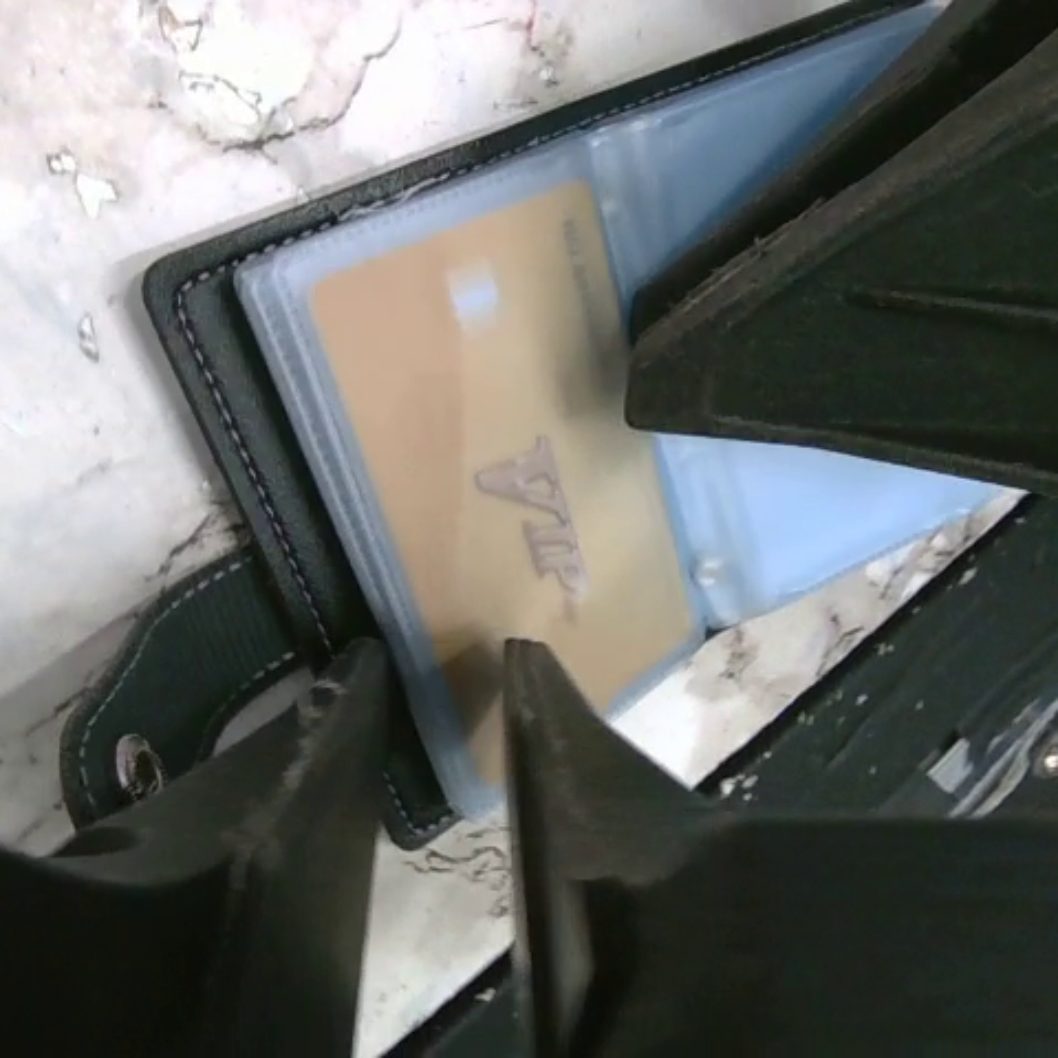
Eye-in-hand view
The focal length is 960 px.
Q1. in this photo, which way does the card holder at pixel 274,600 have to slide to end up at the gold card: right or left?
A1. right

Q2. If the robot picked up the card holder at pixel 274,600, which way would it have to carry it in the image to reach the gold card, down or up?
A2. up

